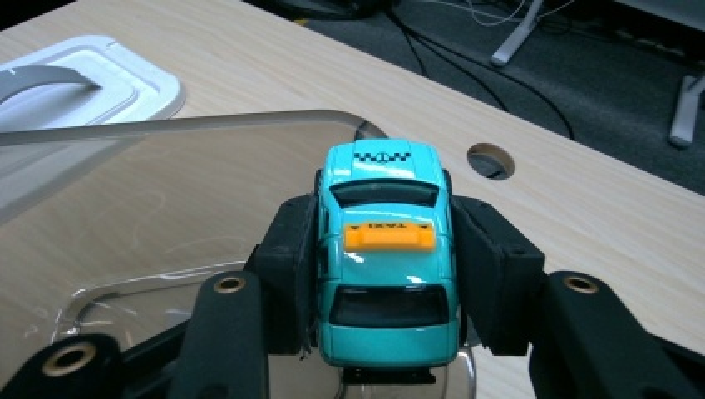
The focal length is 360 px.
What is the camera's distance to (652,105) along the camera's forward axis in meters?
1.545

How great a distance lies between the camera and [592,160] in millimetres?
382

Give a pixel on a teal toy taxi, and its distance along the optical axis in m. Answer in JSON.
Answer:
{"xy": [386, 275], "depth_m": 0.083}

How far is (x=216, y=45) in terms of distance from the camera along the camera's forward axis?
1.431 feet

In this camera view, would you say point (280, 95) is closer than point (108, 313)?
No

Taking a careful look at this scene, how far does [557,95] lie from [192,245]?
1651 millimetres

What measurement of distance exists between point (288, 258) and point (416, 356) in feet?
0.119

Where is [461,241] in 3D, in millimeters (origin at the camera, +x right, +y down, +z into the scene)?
(27, 10, 88)

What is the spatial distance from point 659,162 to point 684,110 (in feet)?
1.154

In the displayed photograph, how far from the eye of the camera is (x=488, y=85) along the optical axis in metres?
1.504

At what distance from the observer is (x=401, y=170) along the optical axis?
97mm

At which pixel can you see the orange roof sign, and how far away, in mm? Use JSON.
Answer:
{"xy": [388, 235], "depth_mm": 84}

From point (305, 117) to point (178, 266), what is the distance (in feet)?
0.538

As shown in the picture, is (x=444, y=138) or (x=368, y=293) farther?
(x=444, y=138)

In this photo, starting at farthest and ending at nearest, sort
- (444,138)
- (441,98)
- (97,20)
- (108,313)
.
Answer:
(97,20), (441,98), (444,138), (108,313)

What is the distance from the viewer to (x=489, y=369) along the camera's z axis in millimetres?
251

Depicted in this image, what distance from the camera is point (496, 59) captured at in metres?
1.566

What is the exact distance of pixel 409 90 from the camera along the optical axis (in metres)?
0.420

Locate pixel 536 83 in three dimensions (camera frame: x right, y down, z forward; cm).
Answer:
(79.2, -49.5, 154.4)
